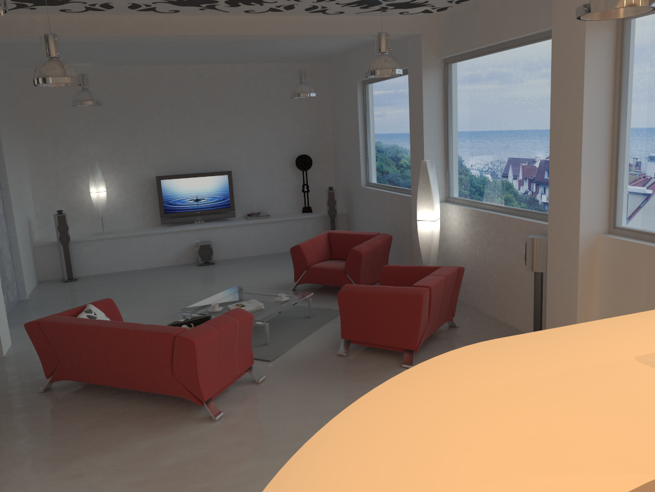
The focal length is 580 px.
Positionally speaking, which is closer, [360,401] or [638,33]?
[360,401]

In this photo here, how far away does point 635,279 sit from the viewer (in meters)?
4.60

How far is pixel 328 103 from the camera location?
37.0 ft

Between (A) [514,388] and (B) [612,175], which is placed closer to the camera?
(A) [514,388]

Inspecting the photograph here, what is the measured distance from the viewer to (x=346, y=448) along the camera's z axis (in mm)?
1055

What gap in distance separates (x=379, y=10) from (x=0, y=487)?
18.8 ft

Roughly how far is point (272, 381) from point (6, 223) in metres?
5.34

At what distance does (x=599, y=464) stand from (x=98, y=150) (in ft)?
34.5

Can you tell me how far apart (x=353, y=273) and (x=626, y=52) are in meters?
4.04

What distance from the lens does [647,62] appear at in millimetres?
4421

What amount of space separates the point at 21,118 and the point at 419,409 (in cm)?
1043

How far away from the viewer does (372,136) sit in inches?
385

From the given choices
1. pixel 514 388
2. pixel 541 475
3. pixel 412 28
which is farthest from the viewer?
pixel 412 28

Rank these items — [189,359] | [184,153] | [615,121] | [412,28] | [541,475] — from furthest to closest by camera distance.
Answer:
[184,153] > [412,28] > [615,121] > [189,359] > [541,475]

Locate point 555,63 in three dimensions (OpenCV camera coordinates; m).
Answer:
(1.94, -1.56, 4.91)

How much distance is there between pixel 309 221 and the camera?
10930 mm

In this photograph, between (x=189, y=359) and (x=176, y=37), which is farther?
(x=176, y=37)

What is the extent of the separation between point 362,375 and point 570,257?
211 centimetres

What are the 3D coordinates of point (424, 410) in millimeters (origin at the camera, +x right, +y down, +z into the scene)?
(176, 296, 1039)

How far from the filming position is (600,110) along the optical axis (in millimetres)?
4718

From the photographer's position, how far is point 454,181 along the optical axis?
735cm

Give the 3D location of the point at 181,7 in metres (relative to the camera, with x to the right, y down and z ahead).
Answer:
(-1.48, -2.41, 5.82)

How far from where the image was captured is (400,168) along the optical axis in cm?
887
